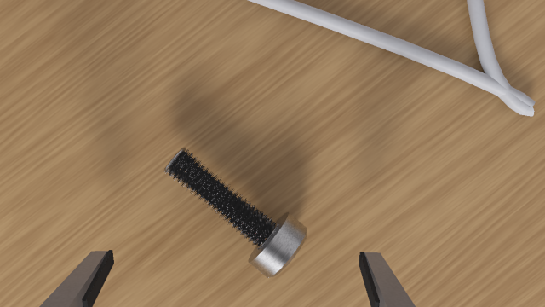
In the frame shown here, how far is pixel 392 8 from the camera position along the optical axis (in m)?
0.19

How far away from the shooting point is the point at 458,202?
0.19 meters

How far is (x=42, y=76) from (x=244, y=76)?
0.08 metres

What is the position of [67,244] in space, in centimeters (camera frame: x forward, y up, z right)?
(18.8, -3.4, -7.8)

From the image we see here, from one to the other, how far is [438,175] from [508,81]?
45 mm

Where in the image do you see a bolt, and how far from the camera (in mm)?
(243, 215), 173 mm

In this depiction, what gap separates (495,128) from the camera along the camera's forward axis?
0.625 feet

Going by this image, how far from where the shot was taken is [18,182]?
0.19 meters

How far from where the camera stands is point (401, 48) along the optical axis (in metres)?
0.18

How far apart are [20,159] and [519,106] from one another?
0.19m

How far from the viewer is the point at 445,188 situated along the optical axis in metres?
0.19

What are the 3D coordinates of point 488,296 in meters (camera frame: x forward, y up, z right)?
(0.193, -0.055, 0.084)

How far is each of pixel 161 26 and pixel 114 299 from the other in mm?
105

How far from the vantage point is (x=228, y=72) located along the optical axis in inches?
7.37

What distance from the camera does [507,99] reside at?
185 millimetres
